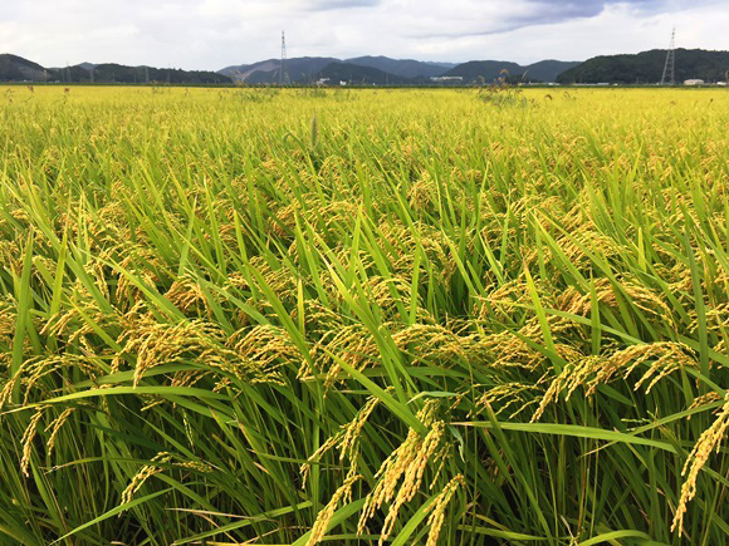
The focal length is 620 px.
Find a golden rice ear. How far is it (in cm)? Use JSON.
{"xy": [30, 438], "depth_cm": 113.9}
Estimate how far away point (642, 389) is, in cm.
115.0
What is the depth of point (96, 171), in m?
1.266
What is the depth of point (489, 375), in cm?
114.9
